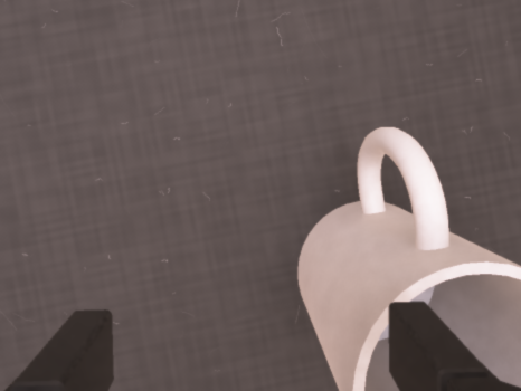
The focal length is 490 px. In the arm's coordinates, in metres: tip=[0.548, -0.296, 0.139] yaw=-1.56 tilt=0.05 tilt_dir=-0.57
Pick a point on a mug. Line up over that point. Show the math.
Mug: at (396, 267)
Spot straight below the gripper: (243, 230)
Gap right in the picture ~ 0.044 m
Gap up in the picture ~ 0.009 m (as if seen from straight overhead; perspective puts the point's pixel below the landing spot)
Picture right, in the arm's axes = (cos(yaw), sin(yaw)) = (cos(-1.56), sin(-1.56)) = (0.011, -1.000)
Picture up, in the arm's axes = (-sin(yaw), cos(yaw)) = (1.000, 0.011)
Move = gap right * picture right + gap up * picture up = 0.044 * (0.011, -1.000) + 0.009 * (1.000, 0.011) = (0.009, -0.044) m
Target = tip + move = (0.548, -0.296) + (0.009, -0.044) = (0.557, -0.340) m
Length of the move = sqrt(0.009**2 + (-0.044)**2) = 0.045 m
Lined up already (within 0.02 m)? 0.045 >= 0.02, so no
